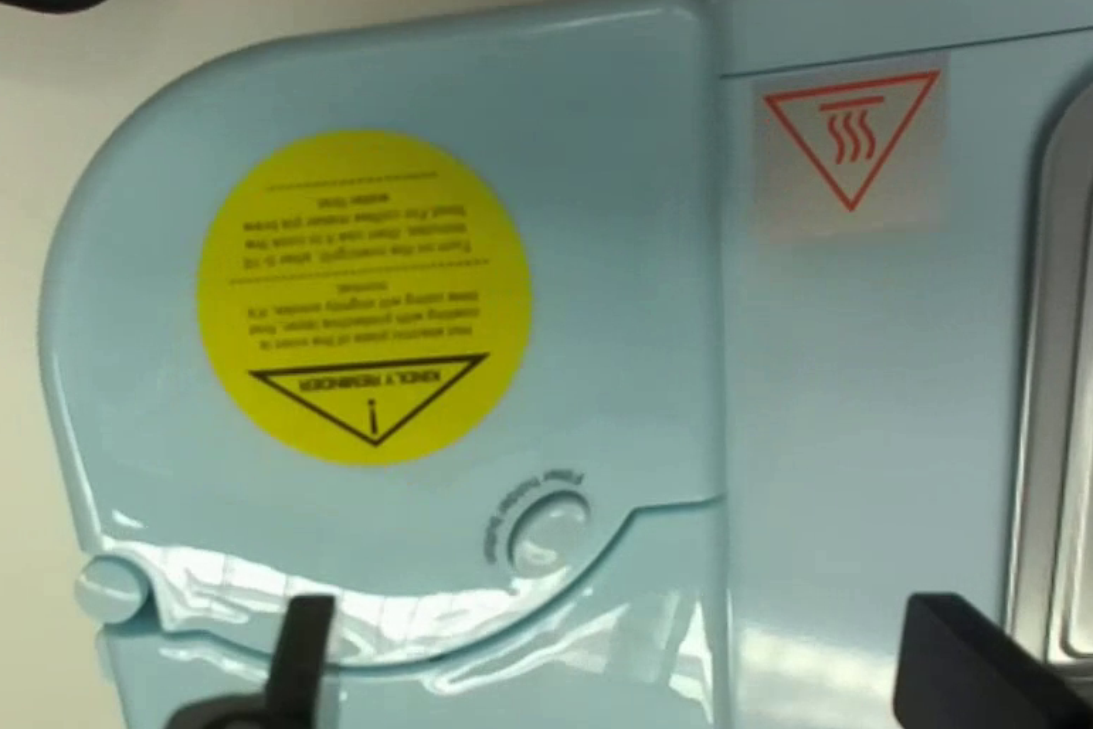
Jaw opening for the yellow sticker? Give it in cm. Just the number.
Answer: 6.4
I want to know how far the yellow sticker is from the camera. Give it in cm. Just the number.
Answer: 19.8
